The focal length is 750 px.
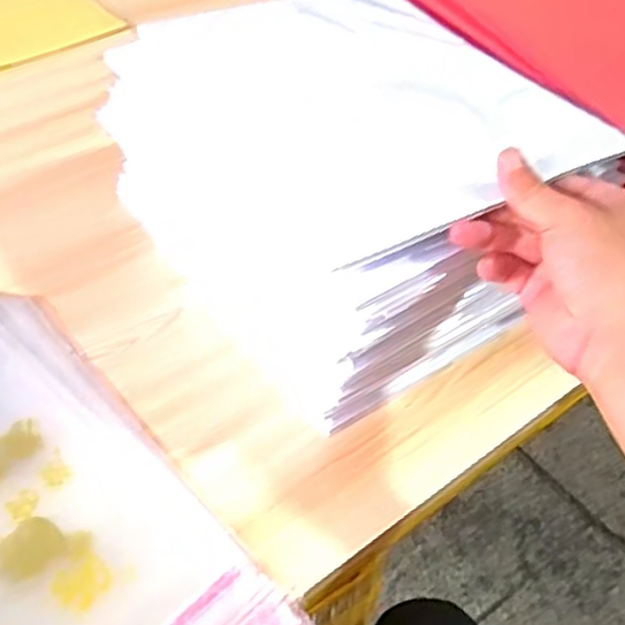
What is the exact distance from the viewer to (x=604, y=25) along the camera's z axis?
767 mm

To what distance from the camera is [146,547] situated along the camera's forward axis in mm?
440

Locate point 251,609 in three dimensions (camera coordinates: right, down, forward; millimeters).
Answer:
(-35, 168, 420)

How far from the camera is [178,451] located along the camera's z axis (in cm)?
49.2

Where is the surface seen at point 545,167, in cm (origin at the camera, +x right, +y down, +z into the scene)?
(13.0, -8.1, 42.4)

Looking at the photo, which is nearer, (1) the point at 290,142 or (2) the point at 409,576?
(1) the point at 290,142

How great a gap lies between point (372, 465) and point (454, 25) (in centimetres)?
33.6

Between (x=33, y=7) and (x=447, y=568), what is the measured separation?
3.309ft

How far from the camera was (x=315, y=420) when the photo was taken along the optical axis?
503 mm

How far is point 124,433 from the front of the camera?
49.9 centimetres

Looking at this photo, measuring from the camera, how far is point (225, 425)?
0.50 metres

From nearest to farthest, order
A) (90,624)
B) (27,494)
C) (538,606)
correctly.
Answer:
(90,624) < (27,494) < (538,606)

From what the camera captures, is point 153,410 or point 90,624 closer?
point 90,624

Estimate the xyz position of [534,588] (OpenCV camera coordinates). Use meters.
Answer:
(0.373, 0.464, 1.239)

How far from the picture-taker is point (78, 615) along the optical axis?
412 mm

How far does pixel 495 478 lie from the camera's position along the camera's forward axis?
1423 millimetres

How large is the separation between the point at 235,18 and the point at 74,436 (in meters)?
0.33

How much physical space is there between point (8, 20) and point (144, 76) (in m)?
0.41

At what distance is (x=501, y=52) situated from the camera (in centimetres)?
54.9

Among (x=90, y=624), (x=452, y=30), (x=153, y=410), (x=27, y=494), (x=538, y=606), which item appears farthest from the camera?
(x=538, y=606)

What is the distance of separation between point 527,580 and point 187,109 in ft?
3.35

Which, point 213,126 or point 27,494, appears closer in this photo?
point 27,494
